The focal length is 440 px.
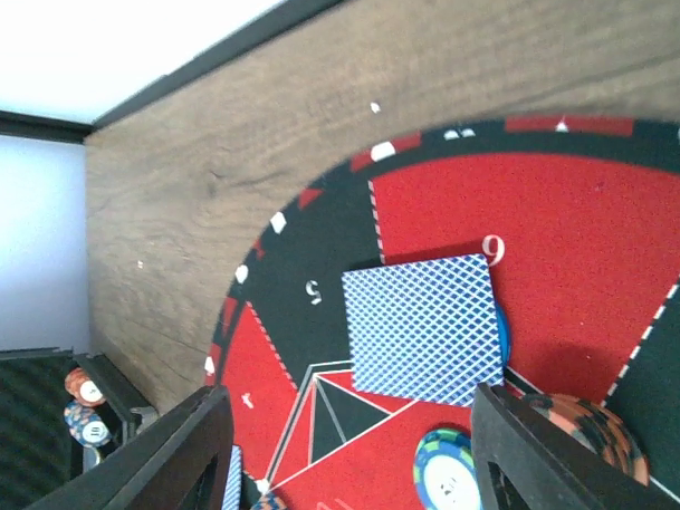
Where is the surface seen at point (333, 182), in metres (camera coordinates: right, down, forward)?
(-0.004, -0.041, 0.243)

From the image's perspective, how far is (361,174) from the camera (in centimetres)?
22.7

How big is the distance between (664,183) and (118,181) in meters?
0.531

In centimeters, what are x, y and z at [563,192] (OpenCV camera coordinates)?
(8.0, -2.2, 15.4)

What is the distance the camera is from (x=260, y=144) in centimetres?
29.8

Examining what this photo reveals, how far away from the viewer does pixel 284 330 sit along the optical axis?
28.2cm

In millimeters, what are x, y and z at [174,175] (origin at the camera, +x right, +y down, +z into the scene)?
(-152, -73, 400)

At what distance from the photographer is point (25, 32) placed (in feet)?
1.079

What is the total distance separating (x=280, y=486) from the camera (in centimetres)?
28.9

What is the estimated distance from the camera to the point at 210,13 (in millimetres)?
283

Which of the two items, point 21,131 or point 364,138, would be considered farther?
point 21,131

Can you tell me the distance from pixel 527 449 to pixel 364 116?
0.626 feet

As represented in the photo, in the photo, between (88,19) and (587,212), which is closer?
(587,212)

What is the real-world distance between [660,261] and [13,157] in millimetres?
744

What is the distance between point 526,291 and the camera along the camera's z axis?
0.543ft

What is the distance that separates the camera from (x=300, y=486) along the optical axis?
10.79 inches

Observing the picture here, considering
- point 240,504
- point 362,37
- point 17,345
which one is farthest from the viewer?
point 17,345

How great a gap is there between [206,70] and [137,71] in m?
0.085

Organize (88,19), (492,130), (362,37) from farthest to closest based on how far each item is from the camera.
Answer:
(88,19) > (362,37) > (492,130)

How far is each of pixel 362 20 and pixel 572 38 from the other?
11.2 cm

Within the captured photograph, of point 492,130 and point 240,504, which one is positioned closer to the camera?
point 492,130

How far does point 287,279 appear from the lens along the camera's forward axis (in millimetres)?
277

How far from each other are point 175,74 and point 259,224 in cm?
19.2
